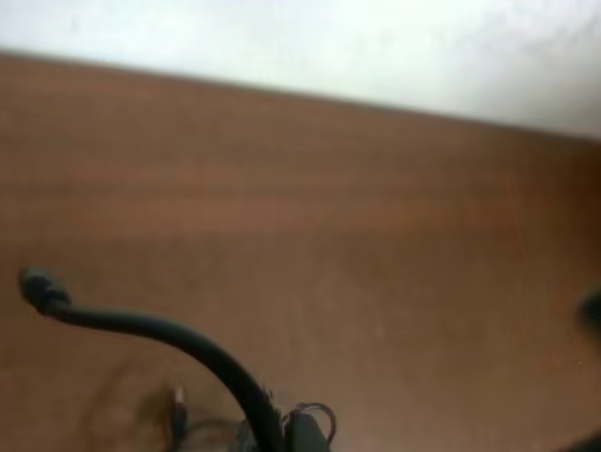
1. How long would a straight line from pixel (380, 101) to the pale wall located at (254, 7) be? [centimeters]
23.8 centimeters.
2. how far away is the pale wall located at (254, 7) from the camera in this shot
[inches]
17.2 inches.
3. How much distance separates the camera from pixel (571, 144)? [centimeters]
89.8 centimeters.
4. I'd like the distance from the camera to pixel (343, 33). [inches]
19.6 inches.
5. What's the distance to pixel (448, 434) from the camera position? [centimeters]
50.6 centimeters.
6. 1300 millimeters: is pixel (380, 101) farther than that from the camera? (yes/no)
No.
